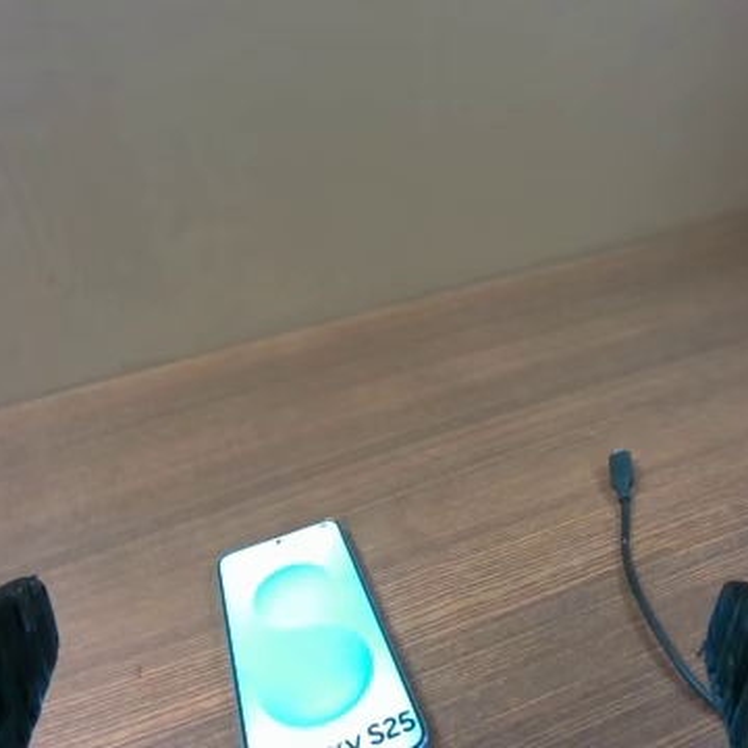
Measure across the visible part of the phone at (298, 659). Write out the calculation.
Physical size ≈ 6.8 cm
Edge pixels: (236, 681), (383, 630)
Apparent size = sqrt((383 - 236)^2 + (681 - 630)^2) = 156 px
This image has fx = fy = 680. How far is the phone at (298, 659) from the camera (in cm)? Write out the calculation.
Distance from the camera = focal length * physical size / apparent size = 680 * 6.8 / 156 = 29.6 cm
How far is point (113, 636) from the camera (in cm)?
33.3
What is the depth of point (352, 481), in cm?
41.9
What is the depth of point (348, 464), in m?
0.435
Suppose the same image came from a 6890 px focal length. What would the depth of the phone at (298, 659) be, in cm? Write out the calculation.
Distance from the camera = focal length * physical size / apparent size = 6890 * 6.8 / 156 = 300.3 cm
